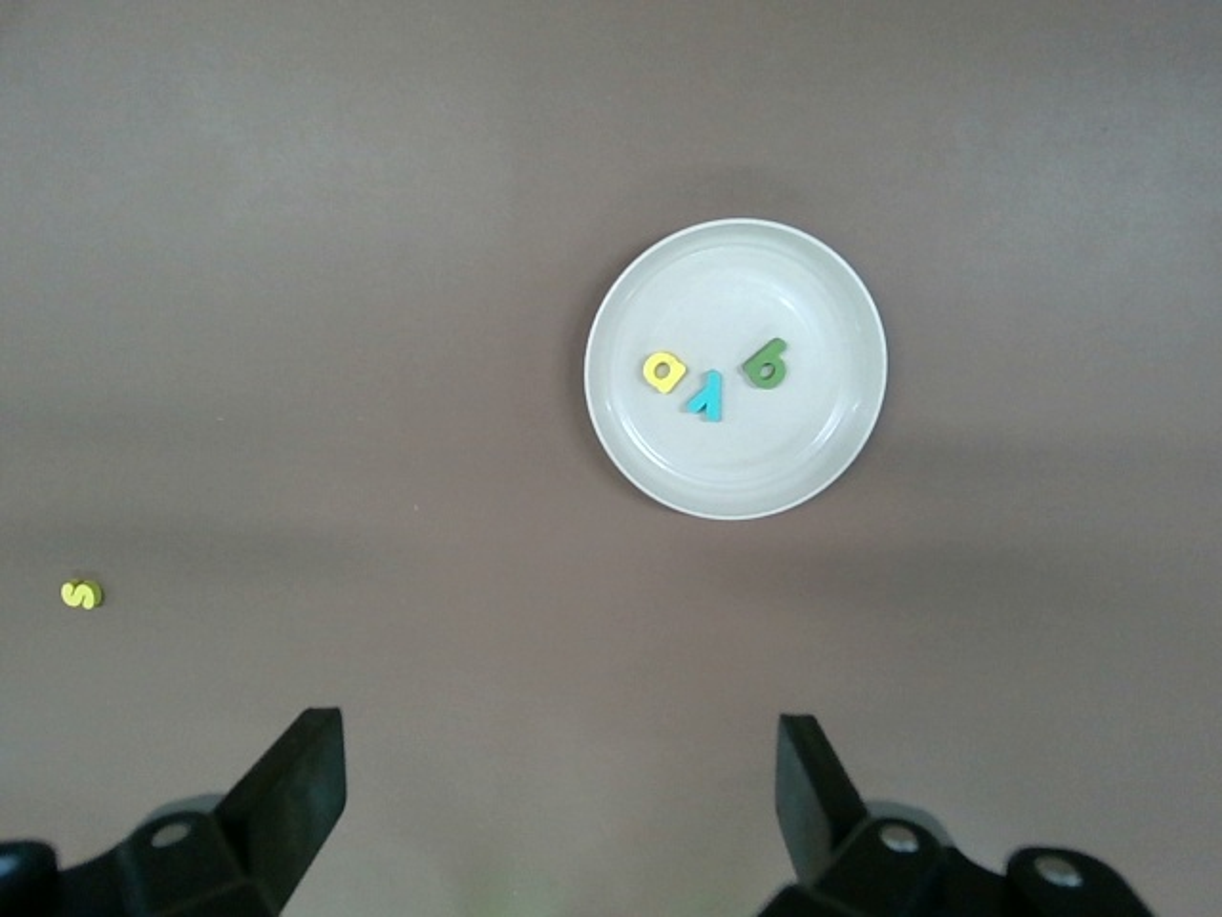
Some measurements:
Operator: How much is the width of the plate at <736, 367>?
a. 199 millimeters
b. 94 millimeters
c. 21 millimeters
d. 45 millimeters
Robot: a
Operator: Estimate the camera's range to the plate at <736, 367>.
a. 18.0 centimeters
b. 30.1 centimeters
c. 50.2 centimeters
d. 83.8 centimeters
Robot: c
